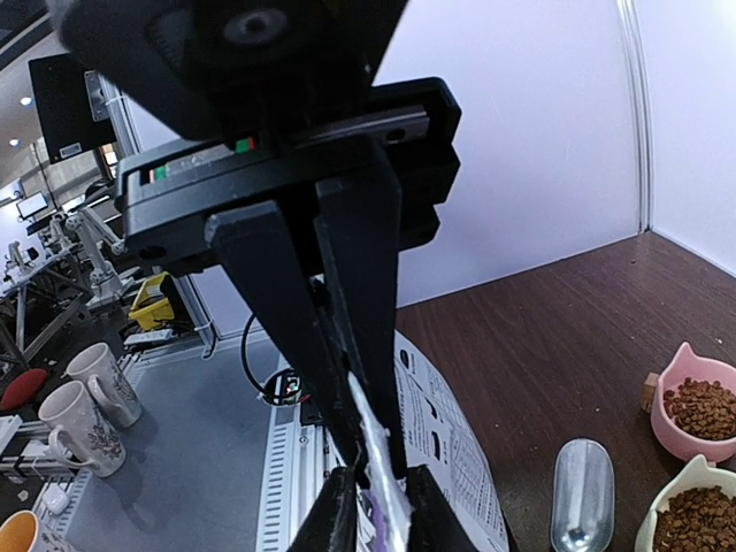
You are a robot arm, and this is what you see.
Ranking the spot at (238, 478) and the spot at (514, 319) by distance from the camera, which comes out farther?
the spot at (514, 319)
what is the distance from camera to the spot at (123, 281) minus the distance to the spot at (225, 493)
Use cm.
79.2 cm
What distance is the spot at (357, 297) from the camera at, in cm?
9.1 cm
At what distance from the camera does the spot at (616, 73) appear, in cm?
63.1 cm
